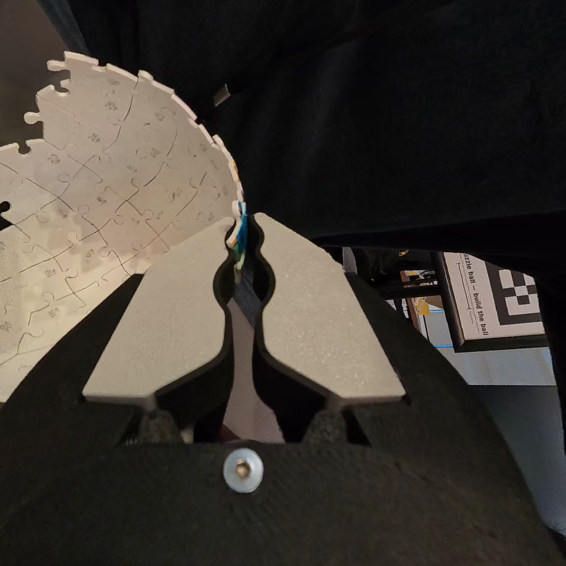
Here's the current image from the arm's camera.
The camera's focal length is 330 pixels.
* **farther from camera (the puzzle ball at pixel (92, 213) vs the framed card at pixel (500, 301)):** The framed card
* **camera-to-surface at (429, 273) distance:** 1167 mm
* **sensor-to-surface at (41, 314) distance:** 153 mm
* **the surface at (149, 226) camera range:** 182 mm
